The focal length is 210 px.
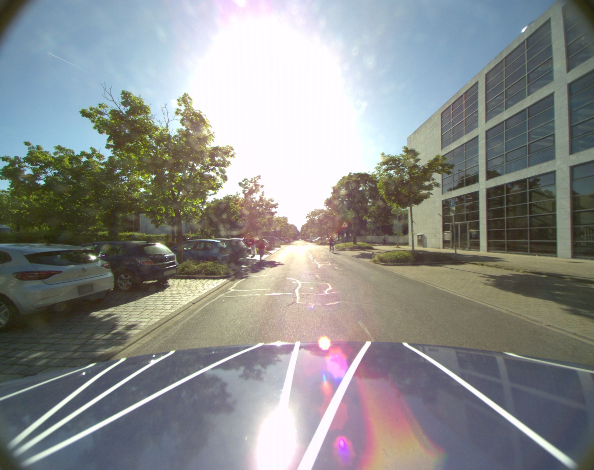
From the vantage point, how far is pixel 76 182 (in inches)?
519

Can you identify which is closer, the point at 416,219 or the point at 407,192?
the point at 407,192

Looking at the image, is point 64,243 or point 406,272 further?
point 64,243

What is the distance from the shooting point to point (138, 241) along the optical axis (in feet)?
53.2

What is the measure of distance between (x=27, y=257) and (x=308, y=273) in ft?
26.8

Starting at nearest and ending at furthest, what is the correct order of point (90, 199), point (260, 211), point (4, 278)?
point (4, 278) → point (90, 199) → point (260, 211)

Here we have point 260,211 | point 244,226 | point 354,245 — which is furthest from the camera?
point 244,226

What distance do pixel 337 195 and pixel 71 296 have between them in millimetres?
22131

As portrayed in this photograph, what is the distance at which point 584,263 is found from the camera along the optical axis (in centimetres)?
1108

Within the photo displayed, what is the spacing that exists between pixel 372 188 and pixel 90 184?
2360 cm

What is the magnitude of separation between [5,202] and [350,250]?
124 ft

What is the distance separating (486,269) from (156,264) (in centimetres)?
1369

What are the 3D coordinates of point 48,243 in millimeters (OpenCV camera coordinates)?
(-12723, 300, 10648)

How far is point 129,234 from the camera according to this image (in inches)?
1151

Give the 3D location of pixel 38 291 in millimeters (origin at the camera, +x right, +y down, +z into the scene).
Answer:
(-4438, 927, 3571)

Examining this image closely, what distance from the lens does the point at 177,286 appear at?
7316 millimetres

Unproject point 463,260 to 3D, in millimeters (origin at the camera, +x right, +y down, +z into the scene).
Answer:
(10070, 1414, 12705)

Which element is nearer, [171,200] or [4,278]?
[4,278]

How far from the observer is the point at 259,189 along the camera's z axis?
68.4 ft

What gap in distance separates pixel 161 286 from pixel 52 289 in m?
3.71

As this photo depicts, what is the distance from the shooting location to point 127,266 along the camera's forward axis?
5880mm

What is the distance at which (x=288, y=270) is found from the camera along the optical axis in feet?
35.0

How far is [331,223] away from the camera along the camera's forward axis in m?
45.4
